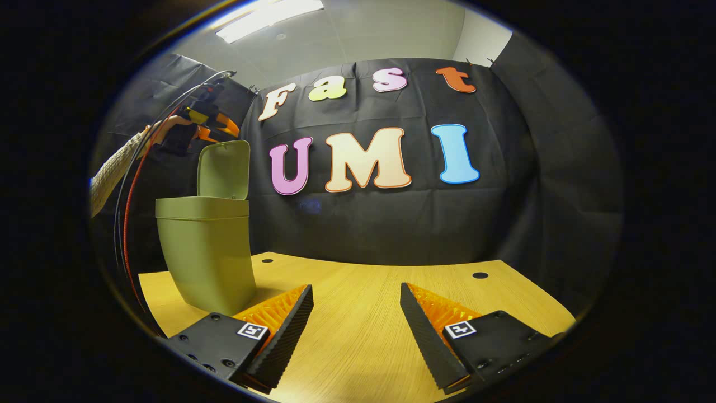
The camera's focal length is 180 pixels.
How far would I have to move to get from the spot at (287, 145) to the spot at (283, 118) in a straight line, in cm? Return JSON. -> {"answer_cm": 27.2}
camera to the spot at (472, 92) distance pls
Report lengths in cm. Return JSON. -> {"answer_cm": 62.8}
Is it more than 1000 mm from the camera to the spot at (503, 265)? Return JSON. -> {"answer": false}
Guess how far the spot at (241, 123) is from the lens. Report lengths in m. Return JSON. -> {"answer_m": 1.079}
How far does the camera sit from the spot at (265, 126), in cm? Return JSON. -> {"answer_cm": 102.9}
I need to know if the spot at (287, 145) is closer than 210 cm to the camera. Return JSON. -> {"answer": true}
